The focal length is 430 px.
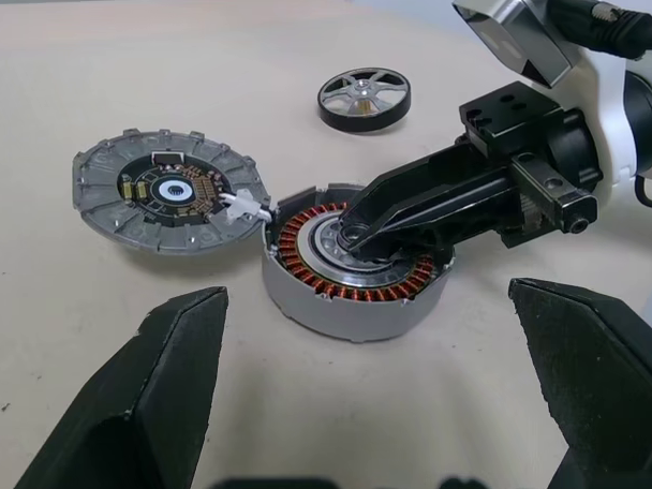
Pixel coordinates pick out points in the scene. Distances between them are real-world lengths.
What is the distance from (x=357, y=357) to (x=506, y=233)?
3.28 inches

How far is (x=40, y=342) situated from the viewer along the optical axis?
0.543 ft

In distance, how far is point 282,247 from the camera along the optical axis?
18.5cm

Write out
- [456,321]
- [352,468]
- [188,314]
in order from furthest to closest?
1. [456,321]
2. [352,468]
3. [188,314]

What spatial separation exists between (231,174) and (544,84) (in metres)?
0.14

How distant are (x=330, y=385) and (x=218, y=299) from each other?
8.9 centimetres

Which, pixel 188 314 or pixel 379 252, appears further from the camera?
pixel 379 252

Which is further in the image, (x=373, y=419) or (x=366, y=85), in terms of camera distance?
(x=366, y=85)

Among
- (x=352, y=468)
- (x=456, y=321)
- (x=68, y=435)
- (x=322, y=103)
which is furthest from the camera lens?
(x=322, y=103)

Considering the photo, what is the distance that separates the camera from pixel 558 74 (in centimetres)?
14.4

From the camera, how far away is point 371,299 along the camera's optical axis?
0.17 meters

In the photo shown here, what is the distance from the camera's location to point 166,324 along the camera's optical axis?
0.249ft

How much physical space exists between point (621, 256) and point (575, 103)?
136 mm

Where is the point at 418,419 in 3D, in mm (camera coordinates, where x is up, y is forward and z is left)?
(-68, 163, -36)

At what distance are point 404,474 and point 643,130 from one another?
6.28 inches

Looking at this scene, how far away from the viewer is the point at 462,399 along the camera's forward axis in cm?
17.2

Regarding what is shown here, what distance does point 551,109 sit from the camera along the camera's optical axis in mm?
155

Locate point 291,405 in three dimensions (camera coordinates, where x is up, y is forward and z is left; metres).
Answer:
(-0.061, 0.160, 0.013)

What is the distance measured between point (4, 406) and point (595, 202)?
0.21 metres

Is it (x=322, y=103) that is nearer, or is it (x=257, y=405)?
(x=257, y=405)

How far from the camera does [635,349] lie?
0.216ft

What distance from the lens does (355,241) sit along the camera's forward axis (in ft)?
0.60

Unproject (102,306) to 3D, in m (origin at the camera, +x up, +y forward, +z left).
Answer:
(-0.027, 0.184, 0.098)
